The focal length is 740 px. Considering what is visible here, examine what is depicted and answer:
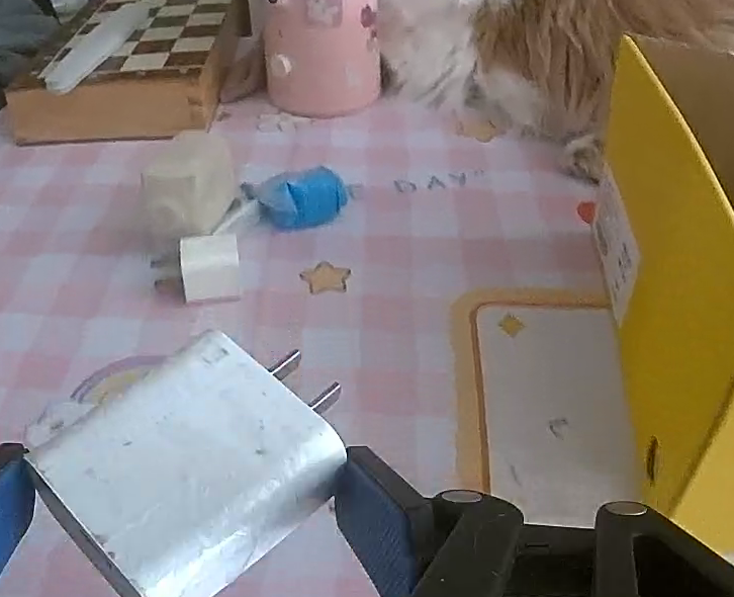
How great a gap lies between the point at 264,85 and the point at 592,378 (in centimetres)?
35.5

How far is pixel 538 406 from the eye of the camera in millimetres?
317

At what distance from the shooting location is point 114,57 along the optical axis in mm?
506

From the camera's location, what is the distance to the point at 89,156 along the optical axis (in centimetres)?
48.0

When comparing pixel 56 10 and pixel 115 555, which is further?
pixel 56 10

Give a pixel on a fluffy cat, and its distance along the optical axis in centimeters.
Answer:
[539, 10], 49.5 centimeters

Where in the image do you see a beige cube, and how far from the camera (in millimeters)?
[186, 199], 358 millimeters

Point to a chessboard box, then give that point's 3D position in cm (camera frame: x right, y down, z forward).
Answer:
(133,57), at (-16.2, -17.4, 50.6)

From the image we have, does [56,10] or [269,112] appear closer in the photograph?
[269,112]

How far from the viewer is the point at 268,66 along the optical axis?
52.7 centimetres

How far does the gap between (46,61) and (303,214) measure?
26.1 cm

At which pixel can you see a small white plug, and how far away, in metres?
[210, 270], 0.351 metres

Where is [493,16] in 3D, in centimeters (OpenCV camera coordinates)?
(9.8, -19.8, 51.4)

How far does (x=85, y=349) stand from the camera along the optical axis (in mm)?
335

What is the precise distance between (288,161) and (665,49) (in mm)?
245

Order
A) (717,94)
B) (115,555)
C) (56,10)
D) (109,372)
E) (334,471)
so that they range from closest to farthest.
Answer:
1. (115,555)
2. (334,471)
3. (109,372)
4. (717,94)
5. (56,10)

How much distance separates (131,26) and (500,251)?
1.125 ft

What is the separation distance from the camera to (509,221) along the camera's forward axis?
0.425 metres

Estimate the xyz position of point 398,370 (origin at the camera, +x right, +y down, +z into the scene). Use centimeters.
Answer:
(1.4, 3.1, 33.1)

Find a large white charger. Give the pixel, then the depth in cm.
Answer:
(194, 476), 11.5 cm

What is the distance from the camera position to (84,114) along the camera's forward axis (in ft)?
1.583

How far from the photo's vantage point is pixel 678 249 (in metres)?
0.267
